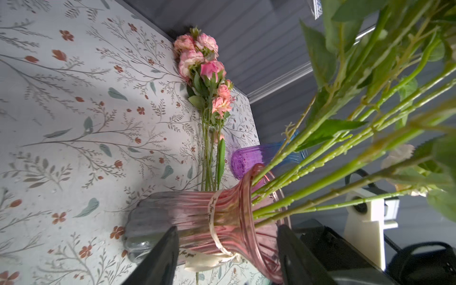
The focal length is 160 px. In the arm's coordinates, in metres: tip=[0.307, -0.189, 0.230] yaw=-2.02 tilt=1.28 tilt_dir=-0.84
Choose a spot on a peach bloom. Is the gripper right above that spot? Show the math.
Peach bloom: pixel (220, 104)
Going straight down, the gripper lands at: (90, 252)
Gap right in the picture: about 0.148 m
Gap up in the picture: about 0.329 m
Picture right, in the arm's axes = (cos(yaw), sin(yaw)) = (cos(-2.02), sin(-2.02)) = (-0.434, -0.901)
Picture up, in the arm's axes = (-sin(yaw), cos(yaw)) = (0.901, -0.434)
Move = gap right * picture right + gap up * picture up = 0.148 * (-0.434, -0.901) + 0.329 * (0.901, -0.434) = (0.232, -0.276) m
Target = tip + move = (0.307, -0.189) + (0.232, -0.276) = (0.539, -0.465) m
Length of the move = sqrt(0.232^2 + (-0.276)^2) = 0.361 m
Lined up (within 0.02 m)? 0.361 >= 0.02, so no
